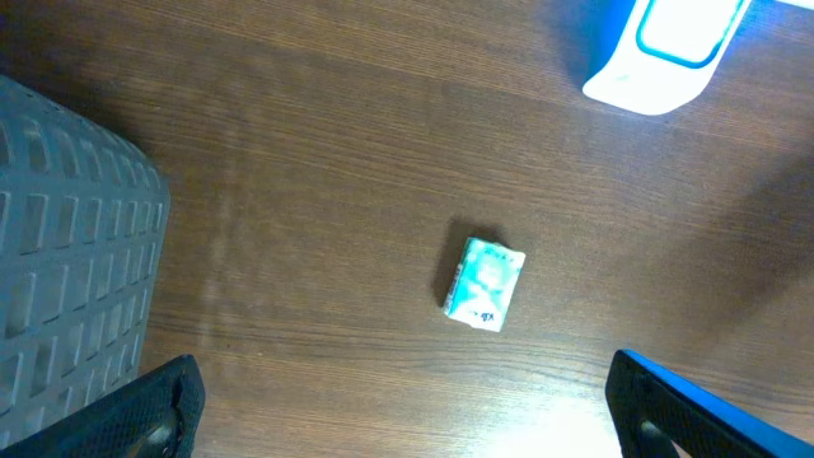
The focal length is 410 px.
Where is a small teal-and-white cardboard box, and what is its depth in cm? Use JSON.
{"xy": [478, 298], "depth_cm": 37.2}
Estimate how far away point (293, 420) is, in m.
0.387
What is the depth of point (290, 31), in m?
0.374
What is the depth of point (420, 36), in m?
0.385
